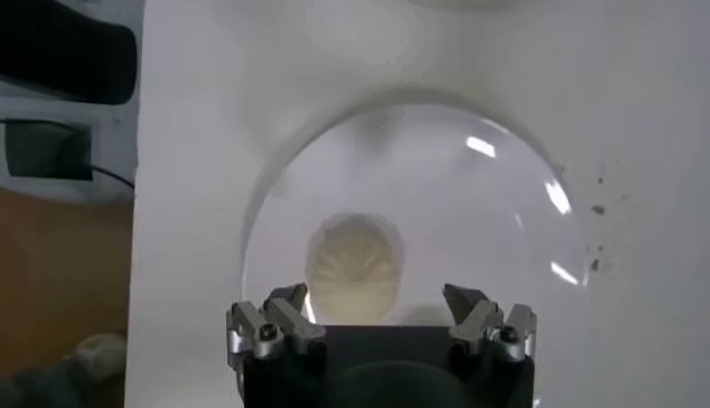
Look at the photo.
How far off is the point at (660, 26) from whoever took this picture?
around 36.8 centimetres

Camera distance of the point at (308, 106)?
around 32.8 centimetres

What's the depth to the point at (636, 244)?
around 36.8 centimetres

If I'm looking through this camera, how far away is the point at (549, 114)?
around 35.5 centimetres

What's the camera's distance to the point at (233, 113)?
around 32.0 centimetres

